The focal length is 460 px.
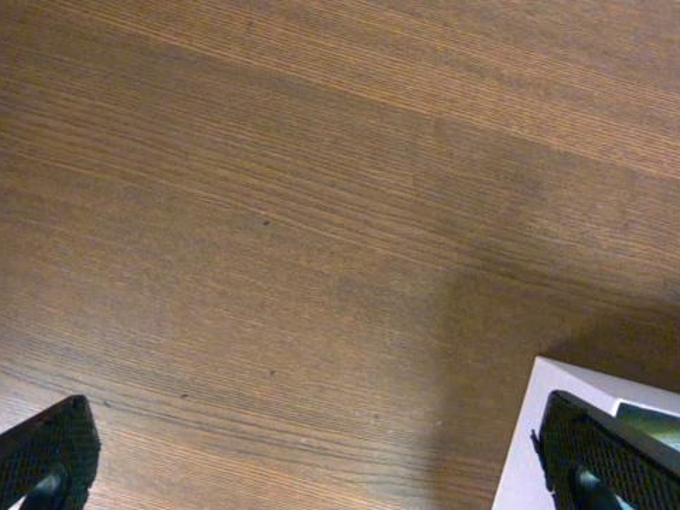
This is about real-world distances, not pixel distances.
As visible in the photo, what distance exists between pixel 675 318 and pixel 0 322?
50.0 centimetres

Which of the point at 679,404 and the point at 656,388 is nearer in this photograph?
the point at 679,404

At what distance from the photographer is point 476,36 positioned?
0.337 m

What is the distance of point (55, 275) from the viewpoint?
0.334m

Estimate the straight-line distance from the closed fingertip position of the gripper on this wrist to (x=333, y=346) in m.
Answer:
0.245

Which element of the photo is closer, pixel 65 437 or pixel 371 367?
pixel 65 437

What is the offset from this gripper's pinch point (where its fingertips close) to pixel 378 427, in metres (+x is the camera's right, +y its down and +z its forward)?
(0.033, 0.093, 0.244)

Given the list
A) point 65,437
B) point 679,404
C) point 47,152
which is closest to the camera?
point 65,437

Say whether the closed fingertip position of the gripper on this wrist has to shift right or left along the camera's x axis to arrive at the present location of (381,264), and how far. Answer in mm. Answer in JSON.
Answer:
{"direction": "right", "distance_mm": 34}

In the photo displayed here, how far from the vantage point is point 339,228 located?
0.337 metres

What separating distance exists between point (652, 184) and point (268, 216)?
281mm

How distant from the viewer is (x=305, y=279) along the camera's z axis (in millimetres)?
337

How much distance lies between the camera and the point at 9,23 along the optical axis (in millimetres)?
330

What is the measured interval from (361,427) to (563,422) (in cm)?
26.9

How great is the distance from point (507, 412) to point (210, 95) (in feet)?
1.048

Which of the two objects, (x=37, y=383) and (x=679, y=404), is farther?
(x=37, y=383)

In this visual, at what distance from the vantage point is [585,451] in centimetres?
8.1

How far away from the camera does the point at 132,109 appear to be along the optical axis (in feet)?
1.092

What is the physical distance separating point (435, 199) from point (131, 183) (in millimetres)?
224

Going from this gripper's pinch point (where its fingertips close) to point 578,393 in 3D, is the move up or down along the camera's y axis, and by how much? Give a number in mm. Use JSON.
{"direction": "down", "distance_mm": 49}

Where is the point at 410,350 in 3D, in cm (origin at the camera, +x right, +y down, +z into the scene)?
(5.1, 7.0, 33.9)

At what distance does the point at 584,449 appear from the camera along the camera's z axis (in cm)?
8.1

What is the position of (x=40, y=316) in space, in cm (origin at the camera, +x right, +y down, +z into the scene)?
(-22.4, 4.6, 33.4)

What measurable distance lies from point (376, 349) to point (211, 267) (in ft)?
0.442

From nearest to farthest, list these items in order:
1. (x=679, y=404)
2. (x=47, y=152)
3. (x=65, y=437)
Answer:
(x=65, y=437), (x=679, y=404), (x=47, y=152)

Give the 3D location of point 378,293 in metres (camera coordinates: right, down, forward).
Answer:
(0.028, 0.028, 0.338)

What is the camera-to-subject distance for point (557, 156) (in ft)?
1.113
